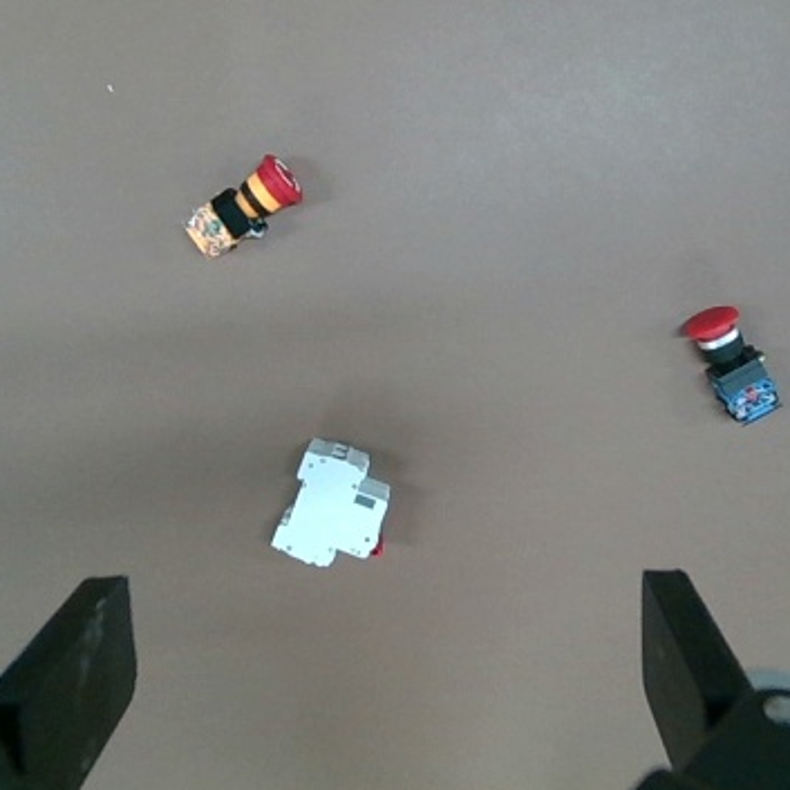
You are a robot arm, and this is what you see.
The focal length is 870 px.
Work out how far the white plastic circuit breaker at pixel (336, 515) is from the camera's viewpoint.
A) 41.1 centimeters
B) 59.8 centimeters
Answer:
B
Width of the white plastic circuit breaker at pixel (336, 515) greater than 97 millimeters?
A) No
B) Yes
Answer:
A
